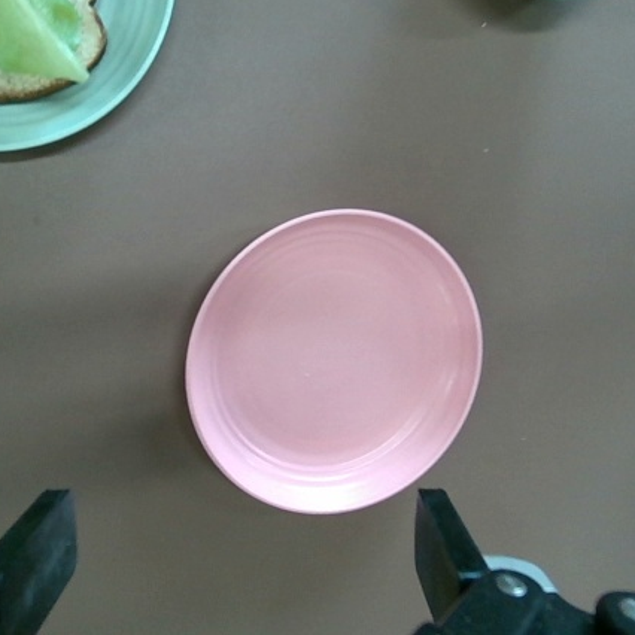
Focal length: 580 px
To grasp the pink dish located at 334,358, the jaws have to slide right.
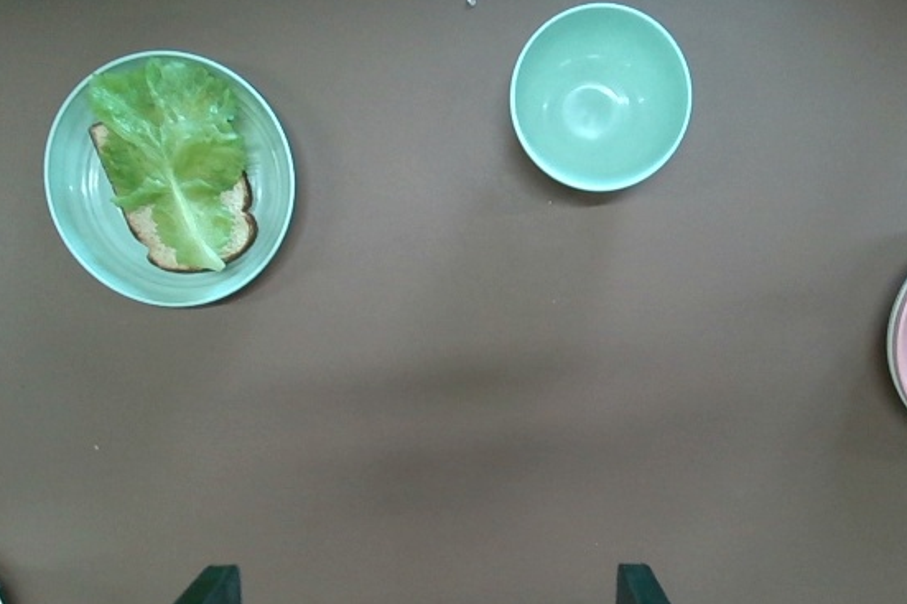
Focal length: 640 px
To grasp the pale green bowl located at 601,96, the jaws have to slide right.
